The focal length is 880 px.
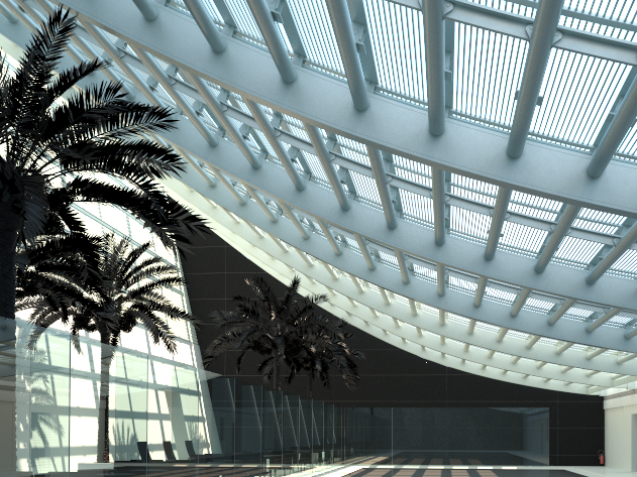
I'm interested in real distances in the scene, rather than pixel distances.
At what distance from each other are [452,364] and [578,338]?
60.7 ft

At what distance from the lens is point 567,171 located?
10531 millimetres

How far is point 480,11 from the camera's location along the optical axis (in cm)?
799

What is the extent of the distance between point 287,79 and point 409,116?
1526 mm

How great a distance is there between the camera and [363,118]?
11031mm

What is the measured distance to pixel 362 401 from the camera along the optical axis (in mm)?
40810

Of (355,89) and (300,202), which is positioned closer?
(355,89)

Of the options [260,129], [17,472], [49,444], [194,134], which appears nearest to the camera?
[17,472]

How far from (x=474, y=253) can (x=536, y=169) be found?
20.1 feet

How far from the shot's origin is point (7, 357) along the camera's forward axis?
9393mm

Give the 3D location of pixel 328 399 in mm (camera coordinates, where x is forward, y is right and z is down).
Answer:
(41061, 450, 7538)

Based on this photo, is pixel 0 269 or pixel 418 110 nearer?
pixel 418 110

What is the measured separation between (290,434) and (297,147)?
1331 cm

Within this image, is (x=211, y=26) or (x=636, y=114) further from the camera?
(x=211, y=26)

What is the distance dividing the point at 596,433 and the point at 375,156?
30.4 m

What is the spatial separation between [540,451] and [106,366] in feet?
97.9

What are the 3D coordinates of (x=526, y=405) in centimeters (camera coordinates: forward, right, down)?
(3968, 960, 760)

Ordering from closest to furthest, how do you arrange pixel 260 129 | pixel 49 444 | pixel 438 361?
pixel 49 444, pixel 260 129, pixel 438 361

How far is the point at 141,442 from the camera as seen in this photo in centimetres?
1321

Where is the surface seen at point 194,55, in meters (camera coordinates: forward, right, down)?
(11.51, -1.50, -2.17)

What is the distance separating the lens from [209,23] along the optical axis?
1078cm

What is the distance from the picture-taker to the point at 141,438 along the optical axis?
520 inches

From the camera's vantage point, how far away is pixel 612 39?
303 inches
